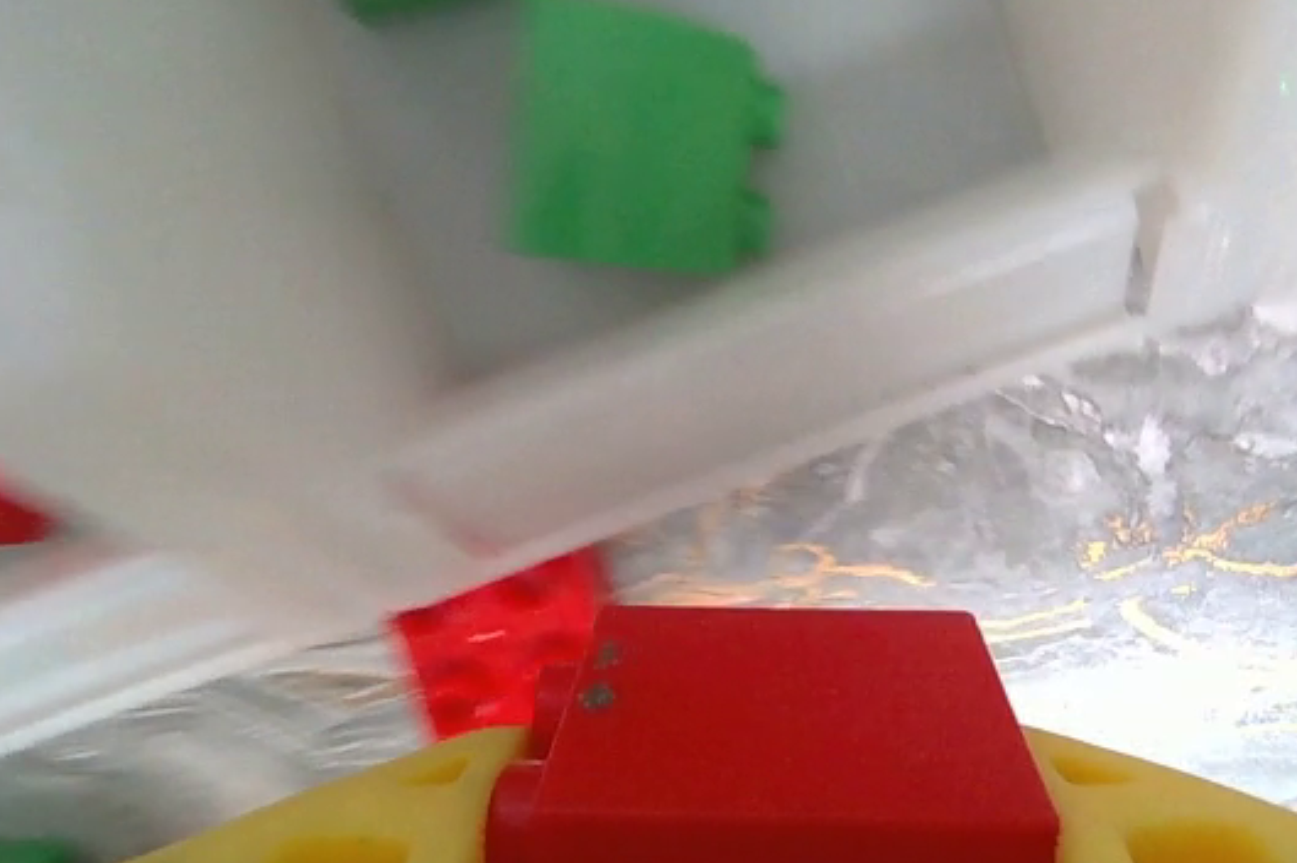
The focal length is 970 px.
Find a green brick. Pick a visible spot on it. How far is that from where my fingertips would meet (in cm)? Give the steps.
Where the fingertips would meet: pixel (755, 787), depth ≈ 9.3 cm
Green brick: pixel (646, 111), depth ≈ 12.2 cm
Ahead = object depth - fingertip depth = 12.2 - 9.3 = 2.9 cm
Right of the fingertips ≈ -1.4 cm
Down from the fingertips ≈ -7.5 cm
Straight-line distance = √(ahead² + right² + down²) = √(2.9² + (-1.4)² + (-7.5)²) = 8.2 cm
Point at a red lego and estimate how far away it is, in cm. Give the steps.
Position in the image: (783, 810)
Edges: (491, 810), (1053, 810)
Size in the image = 1053 - 491 = 562 px
Physical size ≈ 4.3 cm
Distance = focal length × physical size / size in the image = 970 × 4.3 / 562 = 7.4 cm
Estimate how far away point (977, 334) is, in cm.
11.3
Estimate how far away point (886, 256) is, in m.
0.11
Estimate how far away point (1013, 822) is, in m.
0.07
